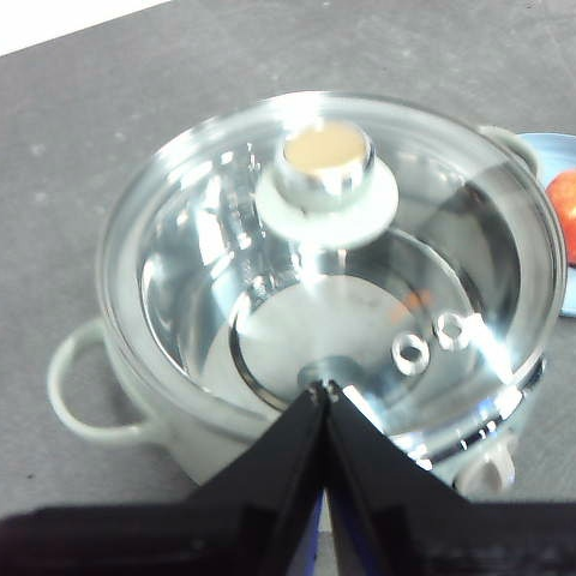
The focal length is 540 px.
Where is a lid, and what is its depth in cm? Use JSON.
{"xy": [353, 240], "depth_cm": 24.9}
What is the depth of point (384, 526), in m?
0.065
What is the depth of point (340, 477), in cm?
9.8
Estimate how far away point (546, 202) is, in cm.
29.6
